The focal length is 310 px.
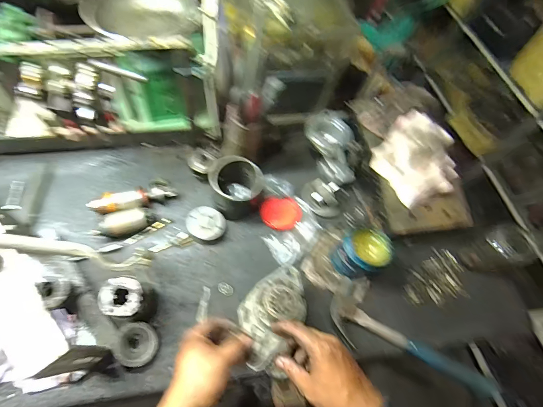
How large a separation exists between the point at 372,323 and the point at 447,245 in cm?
27.6

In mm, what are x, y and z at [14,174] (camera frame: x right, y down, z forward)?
(-654, -73, 706)

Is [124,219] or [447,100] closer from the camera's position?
[124,219]

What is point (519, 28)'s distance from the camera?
1426mm

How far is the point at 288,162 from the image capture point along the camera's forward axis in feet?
2.979

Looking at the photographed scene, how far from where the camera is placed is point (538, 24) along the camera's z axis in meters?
1.366

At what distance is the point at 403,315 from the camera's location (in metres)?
0.703

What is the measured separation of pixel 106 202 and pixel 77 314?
23.8 centimetres

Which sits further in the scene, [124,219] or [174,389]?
[124,219]

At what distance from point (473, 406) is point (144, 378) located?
1.397m

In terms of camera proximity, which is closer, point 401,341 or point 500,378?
point 401,341

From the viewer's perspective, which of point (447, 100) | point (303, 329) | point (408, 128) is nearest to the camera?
point (303, 329)

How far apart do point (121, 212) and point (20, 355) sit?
1.237 feet

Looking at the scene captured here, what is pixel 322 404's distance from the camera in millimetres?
401

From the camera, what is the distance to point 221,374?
15.88 inches

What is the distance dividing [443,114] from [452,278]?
1.247 meters

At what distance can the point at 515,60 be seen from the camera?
1.440 m

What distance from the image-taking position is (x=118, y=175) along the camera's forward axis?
29.67 inches

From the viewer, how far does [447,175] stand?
2.350 feet

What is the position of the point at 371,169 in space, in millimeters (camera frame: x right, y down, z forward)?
(226, -78, 740)

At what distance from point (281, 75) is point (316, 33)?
0.135 m

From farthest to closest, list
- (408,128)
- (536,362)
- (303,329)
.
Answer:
1. (536,362)
2. (408,128)
3. (303,329)

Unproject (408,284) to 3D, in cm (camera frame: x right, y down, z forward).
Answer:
(30.1, 18.1, 72.8)
